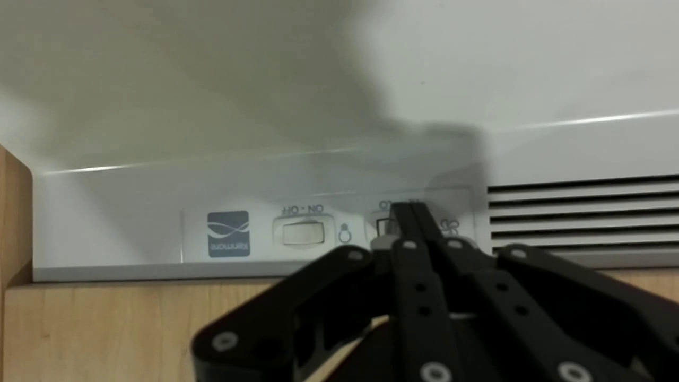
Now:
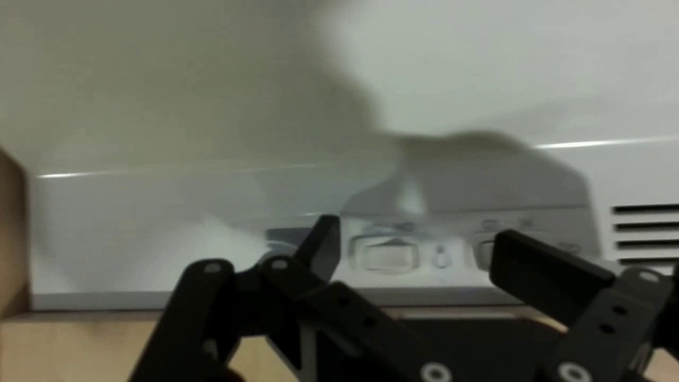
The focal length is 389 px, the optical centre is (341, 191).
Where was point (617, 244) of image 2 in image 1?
[490, 219]
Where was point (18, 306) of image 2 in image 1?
[23, 278]
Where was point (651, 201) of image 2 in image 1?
[518, 181]
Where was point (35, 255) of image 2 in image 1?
[37, 237]
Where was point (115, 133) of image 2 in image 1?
[84, 137]
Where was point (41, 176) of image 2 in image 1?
[41, 175]
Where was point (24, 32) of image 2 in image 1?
[0, 64]
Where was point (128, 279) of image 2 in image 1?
[103, 256]
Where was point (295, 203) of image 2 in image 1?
[229, 191]
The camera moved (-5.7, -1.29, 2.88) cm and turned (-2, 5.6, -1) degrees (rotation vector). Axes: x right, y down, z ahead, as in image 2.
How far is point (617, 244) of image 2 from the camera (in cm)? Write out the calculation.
In image 1: (490, 219)
Lens distortion: small
With the camera's turn undone = (490, 219) rotated by (2, -5.6, 1) degrees = (447, 207)
Shift in x = 447 − 617 = -170 px
Pixels from centre = 447 − 341 = 106 px
Depth = (focal length × move right − pixels from centre × move ahead) / shift = (389 × (-5.7) − 106 × 2.88) / (-170) = (-2217.3 − 305.28) / (-170) = -2522.58 / (-170) = 14.8 cm
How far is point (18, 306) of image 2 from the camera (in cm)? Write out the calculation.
In image 1: (23, 278)
Lens distortion: small
With the camera's turn undone = (23, 278) rotated by (2, -5.6, 1) degrees = (-45, 265)
Shift in x = -45 − 18 = -63 px
Pixels from centre = -45 − 341 = -386 px
Depth = (focal length × move right − pixels from centre × move ahead) / shift = (389 × (-5.7) − (-386) × 2.88) / (-63) = (-2217.3 − (-1111.68)) / (-63) = -1105.62 / (-63) = 17.5 cm
